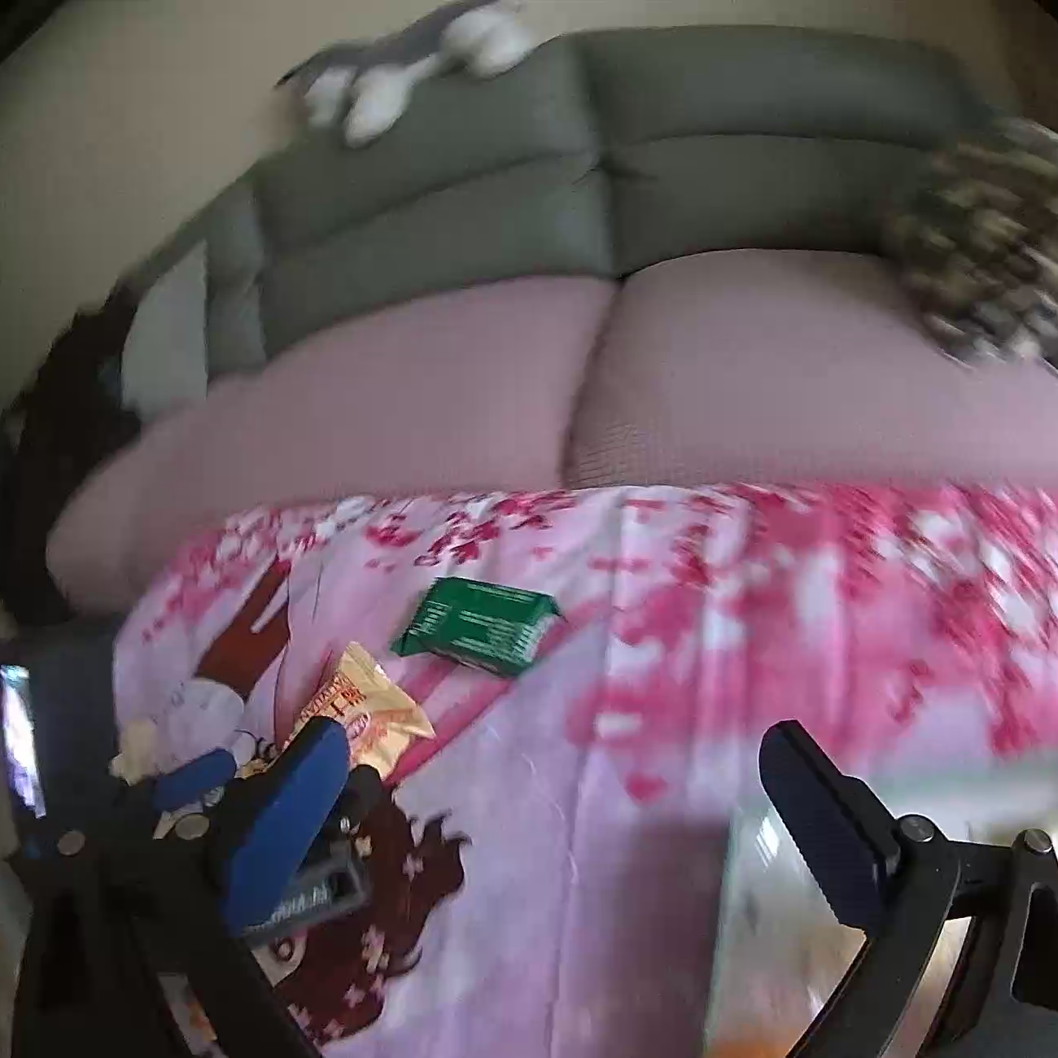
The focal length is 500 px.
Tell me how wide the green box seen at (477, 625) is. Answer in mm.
44 millimeters
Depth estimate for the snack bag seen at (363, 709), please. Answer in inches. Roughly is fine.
8 inches
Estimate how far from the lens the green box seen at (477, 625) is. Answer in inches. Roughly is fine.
9 inches
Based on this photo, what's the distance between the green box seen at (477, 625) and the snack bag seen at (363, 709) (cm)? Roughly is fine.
7 centimeters
